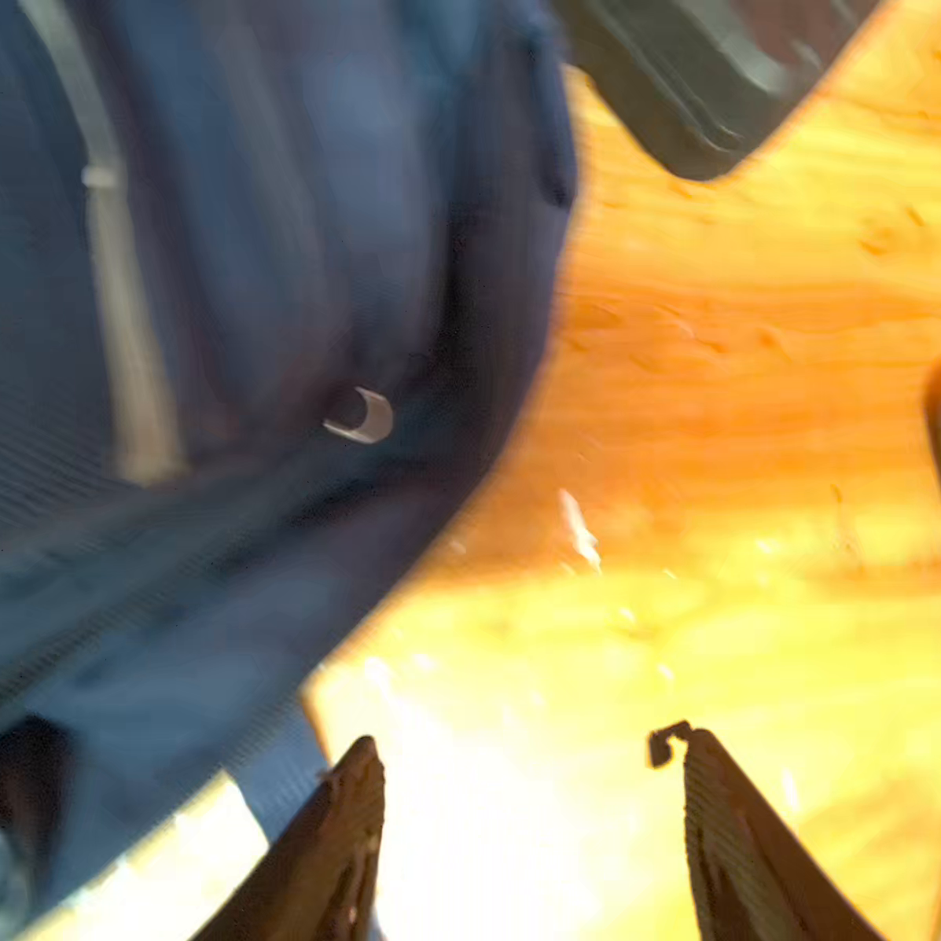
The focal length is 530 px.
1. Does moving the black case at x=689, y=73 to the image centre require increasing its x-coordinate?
no
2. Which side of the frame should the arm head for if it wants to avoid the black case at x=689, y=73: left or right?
left
